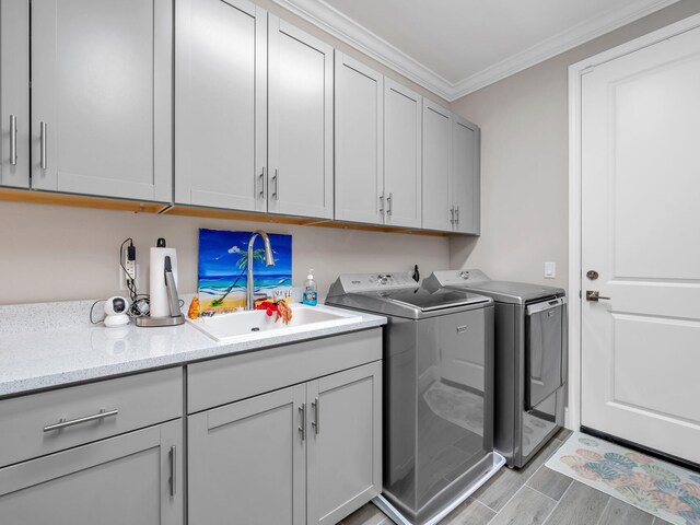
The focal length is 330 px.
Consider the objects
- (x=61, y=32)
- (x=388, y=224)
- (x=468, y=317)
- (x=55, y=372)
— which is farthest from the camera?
(x=388, y=224)

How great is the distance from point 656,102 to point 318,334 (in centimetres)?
239

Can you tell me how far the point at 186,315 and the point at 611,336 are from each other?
8.33 ft

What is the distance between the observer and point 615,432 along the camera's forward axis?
6.98 feet

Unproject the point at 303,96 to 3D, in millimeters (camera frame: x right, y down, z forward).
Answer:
(-233, -832, 1667)

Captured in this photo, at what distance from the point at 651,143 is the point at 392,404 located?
7.06ft

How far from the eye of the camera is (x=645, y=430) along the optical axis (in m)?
2.01

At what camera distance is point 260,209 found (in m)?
1.53

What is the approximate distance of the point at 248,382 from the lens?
3.81 ft

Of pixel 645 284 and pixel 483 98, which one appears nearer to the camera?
pixel 645 284

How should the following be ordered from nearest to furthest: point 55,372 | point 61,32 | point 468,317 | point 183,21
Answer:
point 55,372 < point 61,32 < point 183,21 < point 468,317

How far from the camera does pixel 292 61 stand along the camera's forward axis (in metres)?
1.63

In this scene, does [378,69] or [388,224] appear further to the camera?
[378,69]

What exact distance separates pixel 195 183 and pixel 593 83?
8.40 feet

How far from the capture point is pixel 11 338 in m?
1.19

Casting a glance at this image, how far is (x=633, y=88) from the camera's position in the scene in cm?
205

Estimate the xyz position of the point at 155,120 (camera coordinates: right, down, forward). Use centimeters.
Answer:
(-74, -54, 126)

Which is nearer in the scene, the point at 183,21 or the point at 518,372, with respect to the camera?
the point at 183,21

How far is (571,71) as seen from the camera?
230 cm

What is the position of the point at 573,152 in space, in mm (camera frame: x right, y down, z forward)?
(1541, -757, 2287)

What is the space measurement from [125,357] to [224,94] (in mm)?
1099

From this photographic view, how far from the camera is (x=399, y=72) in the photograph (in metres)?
2.63

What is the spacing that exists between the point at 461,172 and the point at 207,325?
7.01 feet
